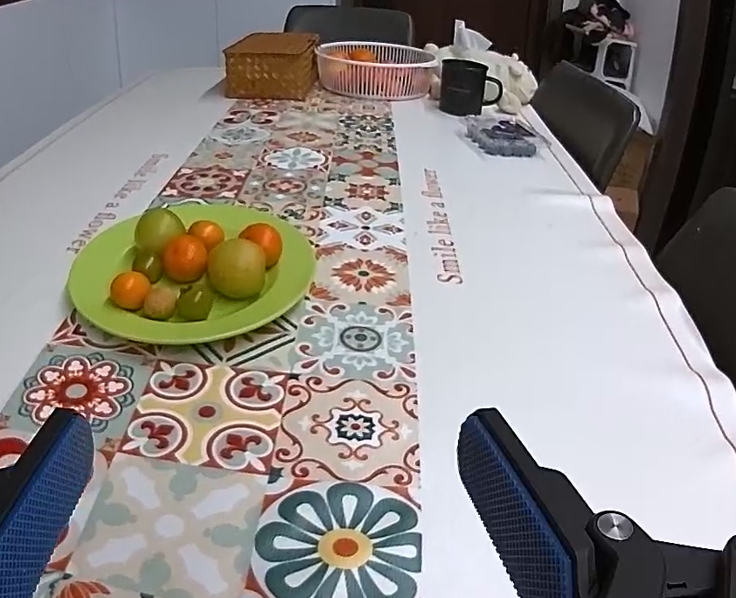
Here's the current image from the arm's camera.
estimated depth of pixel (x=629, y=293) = 52 centimeters
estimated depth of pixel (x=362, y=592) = 26 centimeters
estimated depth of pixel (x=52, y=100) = 147 centimeters
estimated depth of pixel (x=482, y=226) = 61 centimeters
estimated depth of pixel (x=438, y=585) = 27 centimeters
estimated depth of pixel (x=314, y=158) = 74 centimeters
